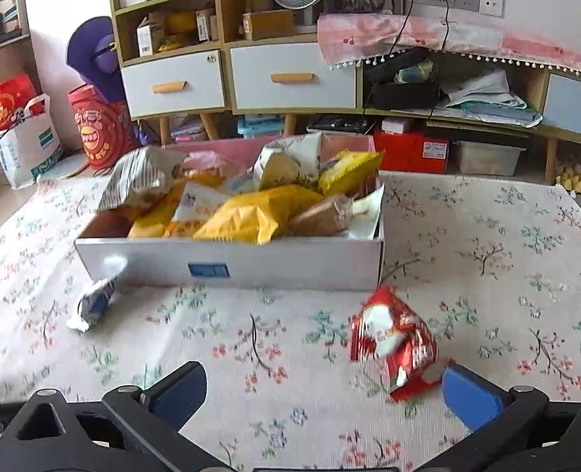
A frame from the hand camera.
Question: Which would the camera see as farther away: the red packet near [394, 347] or pixel [542, 152]?
Answer: Pixel [542, 152] is farther.

Question: Need the camera-distance difference: pixel [22, 224] minus pixel [546, 416].
Answer: 369 mm farther.

Question: In terms of depth, which comes first from the camera: pixel [42, 225] or pixel [250, 353]?
Answer: That's pixel [250, 353].

Question: farther from camera: pixel [514, 0] or pixel [438, 250]?
Answer: The farther one is pixel [514, 0].

